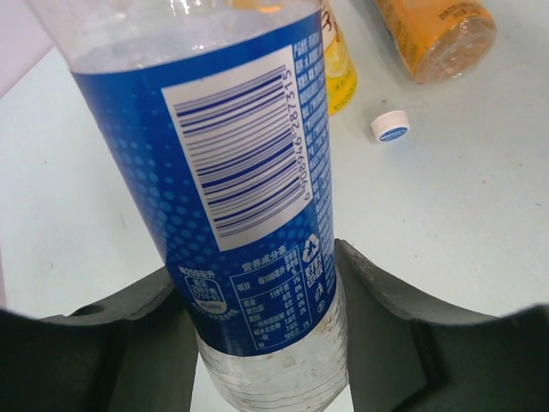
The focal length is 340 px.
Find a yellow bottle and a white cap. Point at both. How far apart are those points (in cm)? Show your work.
Yellow bottle: pixel (441, 36), depth ~ 24.8 cm
White cap: pixel (391, 124), depth ~ 28.0 cm
Offset across the image ~ 6.4 cm
Depth offset = 28.0 - 24.8 = 3.2 cm
Total distance = sqrt(offset across the image**2 + depth offset**2) = sqrt(6.4**2 + 3.2**2) = 7.2 cm
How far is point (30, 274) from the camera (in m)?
0.468
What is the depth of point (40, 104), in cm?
54.9
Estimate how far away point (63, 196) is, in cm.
47.4
